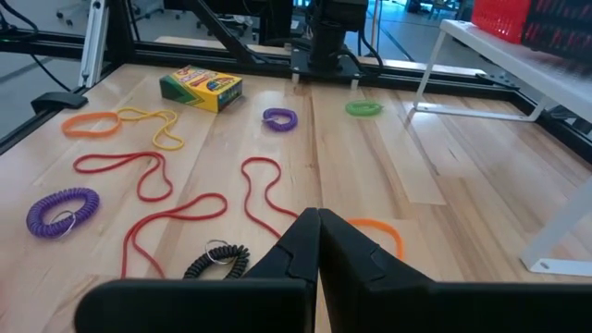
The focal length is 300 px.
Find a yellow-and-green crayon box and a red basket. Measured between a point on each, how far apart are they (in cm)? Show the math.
Yellow-and-green crayon box: pixel (202, 88), depth: about 41.8 cm
Red basket: pixel (498, 14), depth: about 35.7 cm
Gap in the image plane: about 38.2 cm
Depth gap = 41.8 - 35.7 = 6.1 cm
Distance = sqrt(gap in the image plane^2 + depth gap^2) = sqrt(38.2^2 + 6.1^2) = 38.7 cm
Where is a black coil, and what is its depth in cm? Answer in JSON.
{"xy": [228, 251], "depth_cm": 23.2}
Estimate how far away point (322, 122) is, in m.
0.432
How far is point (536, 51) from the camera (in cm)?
31.8
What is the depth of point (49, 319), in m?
0.189
